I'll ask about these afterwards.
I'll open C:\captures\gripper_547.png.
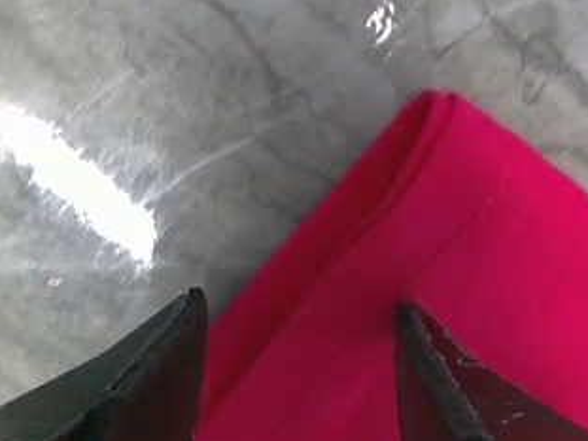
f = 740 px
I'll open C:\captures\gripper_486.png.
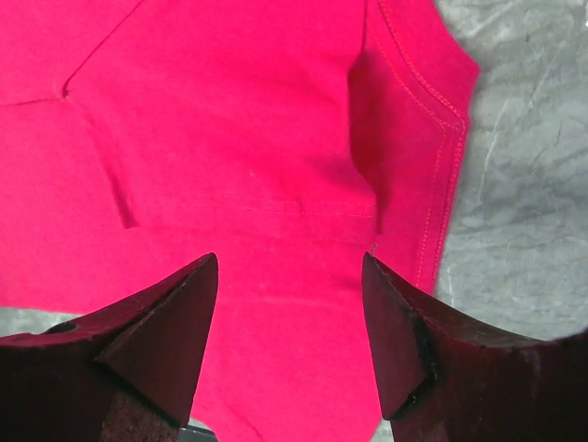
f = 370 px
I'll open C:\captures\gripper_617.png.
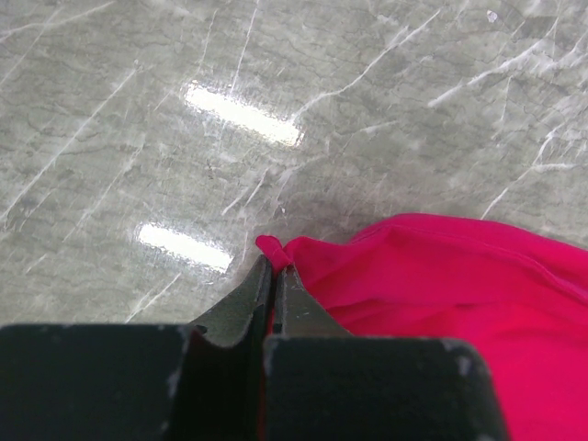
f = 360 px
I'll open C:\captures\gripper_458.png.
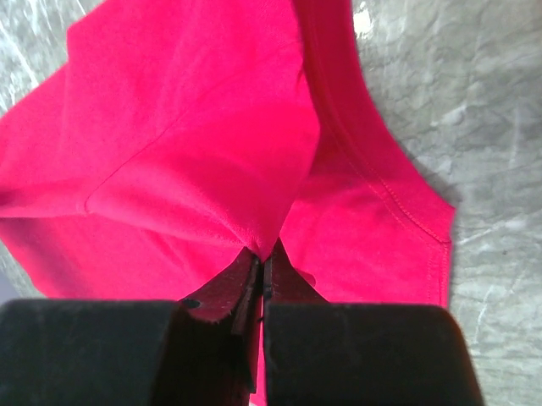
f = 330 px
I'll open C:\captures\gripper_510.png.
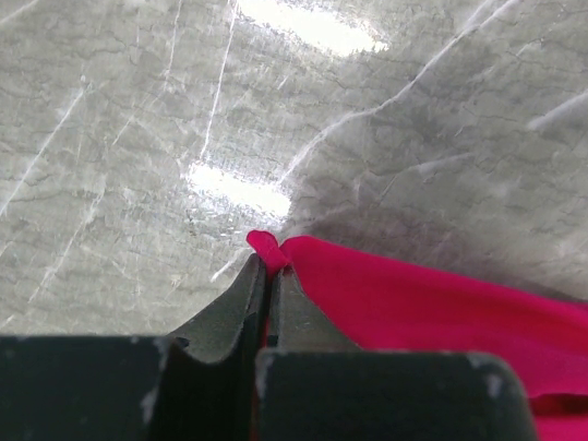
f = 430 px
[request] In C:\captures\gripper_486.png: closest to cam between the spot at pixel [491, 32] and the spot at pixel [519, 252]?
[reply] spot at pixel [491, 32]
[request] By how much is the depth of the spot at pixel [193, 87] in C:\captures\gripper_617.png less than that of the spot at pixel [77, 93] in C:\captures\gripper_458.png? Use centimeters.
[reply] 3.9
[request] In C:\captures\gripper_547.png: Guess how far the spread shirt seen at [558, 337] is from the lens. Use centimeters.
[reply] 15.6
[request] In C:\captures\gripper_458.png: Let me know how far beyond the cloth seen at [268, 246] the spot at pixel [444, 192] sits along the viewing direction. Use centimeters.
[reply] 5.5
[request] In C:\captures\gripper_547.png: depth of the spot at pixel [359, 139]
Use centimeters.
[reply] 15.1
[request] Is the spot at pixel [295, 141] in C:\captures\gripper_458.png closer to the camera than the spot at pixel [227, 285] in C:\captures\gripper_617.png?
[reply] Yep.
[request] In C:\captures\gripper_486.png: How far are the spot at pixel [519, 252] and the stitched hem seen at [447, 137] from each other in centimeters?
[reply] 6.9
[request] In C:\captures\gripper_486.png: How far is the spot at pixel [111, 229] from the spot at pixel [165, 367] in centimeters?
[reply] 21.4
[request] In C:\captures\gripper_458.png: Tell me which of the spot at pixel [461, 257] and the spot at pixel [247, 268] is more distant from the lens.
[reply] spot at pixel [461, 257]
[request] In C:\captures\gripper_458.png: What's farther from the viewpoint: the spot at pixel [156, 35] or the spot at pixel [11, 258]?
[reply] spot at pixel [11, 258]
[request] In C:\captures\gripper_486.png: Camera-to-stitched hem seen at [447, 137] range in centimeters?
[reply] 17.0
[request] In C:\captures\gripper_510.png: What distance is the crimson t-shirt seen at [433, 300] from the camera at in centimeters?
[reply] 18.1
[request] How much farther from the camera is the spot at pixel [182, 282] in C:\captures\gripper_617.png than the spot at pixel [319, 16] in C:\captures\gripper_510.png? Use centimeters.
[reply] 7.8
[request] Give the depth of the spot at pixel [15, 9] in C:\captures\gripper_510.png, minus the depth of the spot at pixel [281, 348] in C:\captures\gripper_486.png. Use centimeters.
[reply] -8.0
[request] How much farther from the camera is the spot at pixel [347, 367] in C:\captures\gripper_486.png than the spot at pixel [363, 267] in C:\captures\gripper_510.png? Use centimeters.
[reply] 6.1
